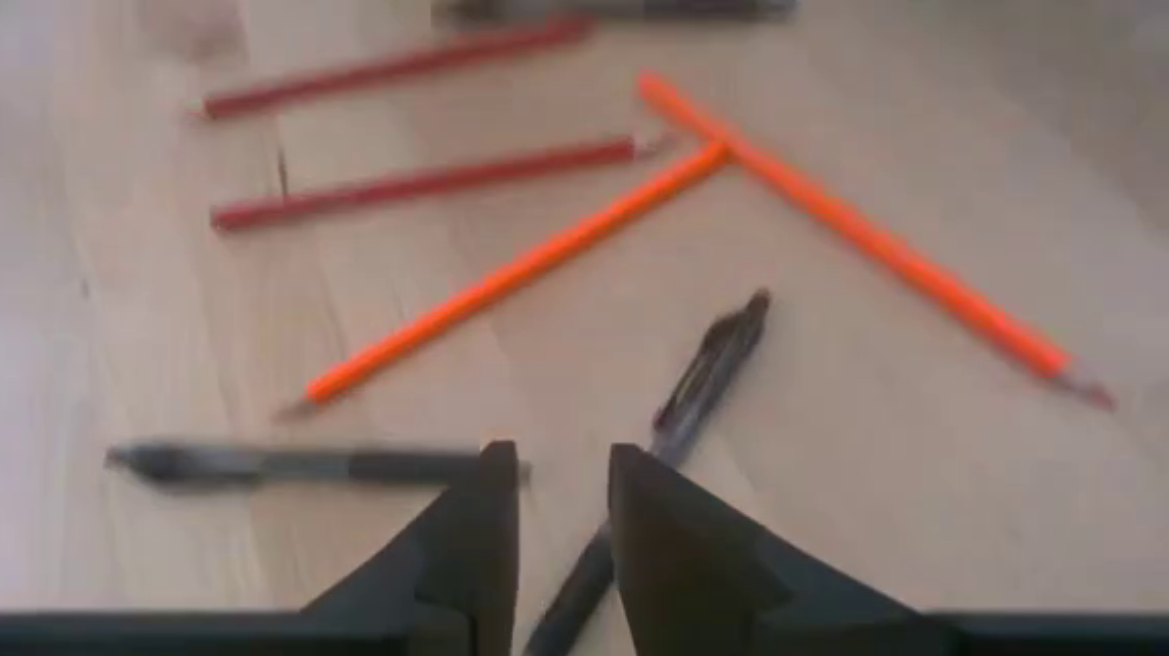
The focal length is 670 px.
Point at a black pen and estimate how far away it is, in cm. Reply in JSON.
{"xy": [733, 335], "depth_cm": 19.9}
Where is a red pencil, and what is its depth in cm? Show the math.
Location: (620, 150)
Endpoints: (212, 220), (666, 141)
Apparent size = sqrt((666 - 212)^2 + (220 - 141)^2) = 461 px
Real size ≈ 17.2 cm
Depth = focal length * real size / apparent size = 670 * 17.2 / 461 = 25.0 cm
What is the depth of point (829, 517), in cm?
18.0
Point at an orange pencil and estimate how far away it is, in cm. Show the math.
Location: (501, 283)
Endpoints: (277, 416), (725, 150)
Apparent size = sqrt((725 - 277)^2 + (416 - 150)^2) = 521 px
Real size ≈ 17.5 cm
Depth = focal length * real size / apparent size = 670 * 17.5 / 521 = 22.5 cm
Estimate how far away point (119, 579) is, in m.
0.211
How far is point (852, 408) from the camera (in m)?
0.189
